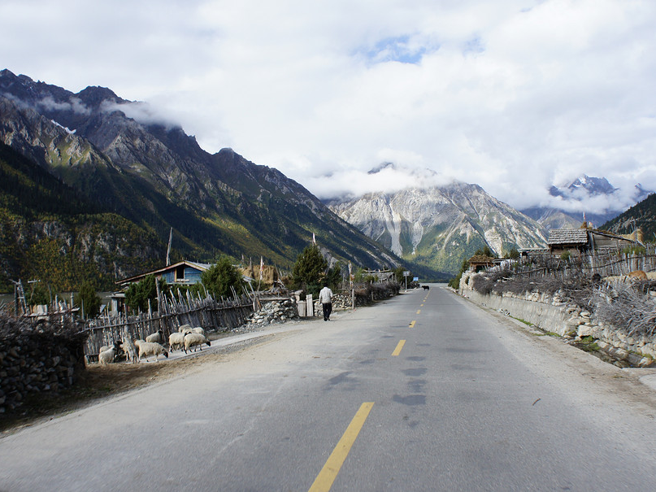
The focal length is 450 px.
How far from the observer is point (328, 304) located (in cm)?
2133

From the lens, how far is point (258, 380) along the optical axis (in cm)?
761

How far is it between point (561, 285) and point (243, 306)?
14024mm

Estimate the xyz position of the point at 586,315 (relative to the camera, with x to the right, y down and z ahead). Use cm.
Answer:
(744, 202, 1241)

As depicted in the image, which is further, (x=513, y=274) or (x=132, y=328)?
(x=513, y=274)

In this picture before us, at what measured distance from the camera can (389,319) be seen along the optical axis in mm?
20600

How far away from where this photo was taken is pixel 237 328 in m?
20.6

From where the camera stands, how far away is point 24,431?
5.75m

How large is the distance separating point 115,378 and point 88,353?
4507mm

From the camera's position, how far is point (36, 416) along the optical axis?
6.63 meters

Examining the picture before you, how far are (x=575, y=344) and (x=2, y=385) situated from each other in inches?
479

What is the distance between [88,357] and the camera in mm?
13017

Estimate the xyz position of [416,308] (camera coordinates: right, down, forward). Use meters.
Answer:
(5.90, 4.15, 29.48)

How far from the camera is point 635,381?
22.1 ft

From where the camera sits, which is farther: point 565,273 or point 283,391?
point 565,273

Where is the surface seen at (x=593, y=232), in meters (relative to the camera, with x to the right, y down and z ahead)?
(25.97, -1.26, 42.05)

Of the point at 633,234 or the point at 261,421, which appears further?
the point at 633,234

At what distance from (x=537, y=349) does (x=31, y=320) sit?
10.6m

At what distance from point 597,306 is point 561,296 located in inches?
135

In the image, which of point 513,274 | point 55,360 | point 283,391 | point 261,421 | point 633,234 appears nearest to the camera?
point 261,421

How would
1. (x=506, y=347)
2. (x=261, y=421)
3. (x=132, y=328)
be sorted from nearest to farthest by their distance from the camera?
(x=261, y=421)
(x=506, y=347)
(x=132, y=328)

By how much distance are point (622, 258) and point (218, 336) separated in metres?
16.3

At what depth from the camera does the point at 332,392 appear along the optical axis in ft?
21.3
